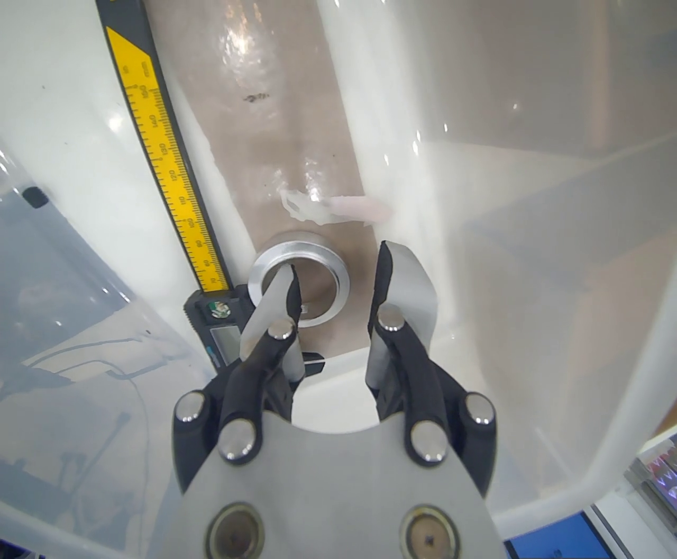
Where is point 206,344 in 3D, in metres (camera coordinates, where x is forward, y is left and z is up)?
(0.133, 0.069, -0.040)

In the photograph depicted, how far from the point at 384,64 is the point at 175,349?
7.09 inches

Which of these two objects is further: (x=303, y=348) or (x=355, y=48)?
(x=303, y=348)

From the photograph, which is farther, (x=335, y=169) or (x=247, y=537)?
(x=335, y=169)

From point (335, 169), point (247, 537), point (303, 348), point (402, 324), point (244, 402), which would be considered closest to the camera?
point (247, 537)

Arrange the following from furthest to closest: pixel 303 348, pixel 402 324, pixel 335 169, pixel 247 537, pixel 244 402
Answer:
pixel 303 348 > pixel 335 169 > pixel 402 324 > pixel 244 402 > pixel 247 537

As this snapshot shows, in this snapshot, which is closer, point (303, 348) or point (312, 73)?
point (312, 73)

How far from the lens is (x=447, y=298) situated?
6.10 inches

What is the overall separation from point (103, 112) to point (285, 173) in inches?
2.92

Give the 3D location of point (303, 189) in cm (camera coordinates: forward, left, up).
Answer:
(11.4, 1.5, 3.6)

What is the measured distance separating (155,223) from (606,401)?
0.597 ft

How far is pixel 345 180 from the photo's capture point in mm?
114

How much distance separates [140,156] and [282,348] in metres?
0.10

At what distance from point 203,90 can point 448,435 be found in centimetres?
13.7

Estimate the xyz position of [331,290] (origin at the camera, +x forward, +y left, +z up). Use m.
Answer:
(0.136, 0.003, -0.011)

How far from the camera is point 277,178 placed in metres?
0.11

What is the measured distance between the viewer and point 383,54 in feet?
0.30

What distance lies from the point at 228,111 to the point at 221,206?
0.127 ft

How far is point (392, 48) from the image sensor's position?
0.09m

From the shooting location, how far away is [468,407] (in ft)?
0.22

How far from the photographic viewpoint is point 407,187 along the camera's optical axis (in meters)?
0.12

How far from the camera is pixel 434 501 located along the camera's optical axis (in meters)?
0.05

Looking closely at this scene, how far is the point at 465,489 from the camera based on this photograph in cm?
5.0
